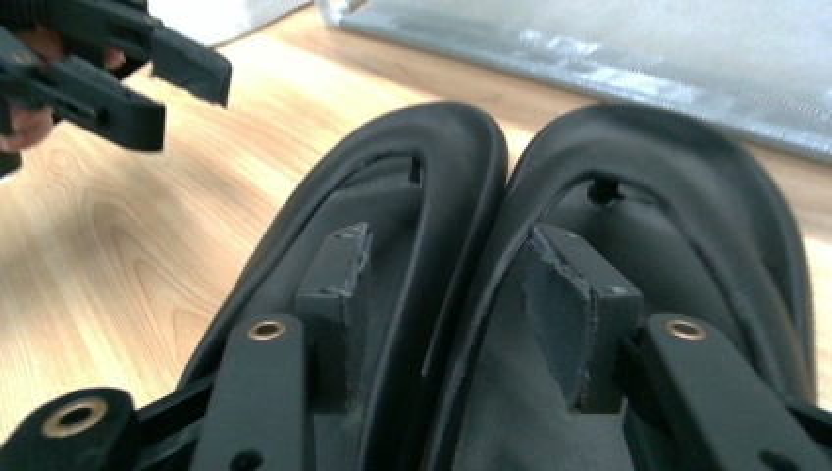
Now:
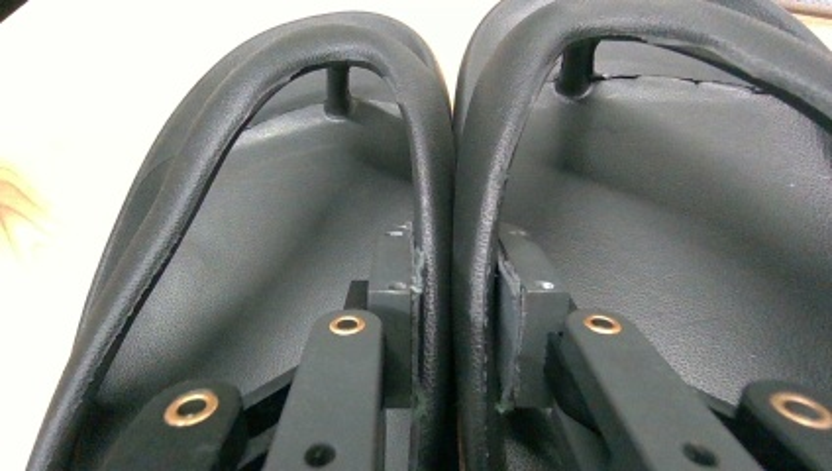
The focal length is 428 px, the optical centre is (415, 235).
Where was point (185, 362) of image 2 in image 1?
hidden
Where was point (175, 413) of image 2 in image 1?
on the gripper
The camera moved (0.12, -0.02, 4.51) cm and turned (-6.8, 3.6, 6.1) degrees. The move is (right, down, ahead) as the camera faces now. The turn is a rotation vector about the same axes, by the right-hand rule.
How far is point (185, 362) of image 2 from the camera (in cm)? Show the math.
Same point in image 1: hidden, so can't triangulate
Estimated depth ≈ 12.5 cm
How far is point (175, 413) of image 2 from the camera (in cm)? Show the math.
Same point in image 1: it moves with the camera, so can't triangulate
Estimated depth ≈ 5.6 cm
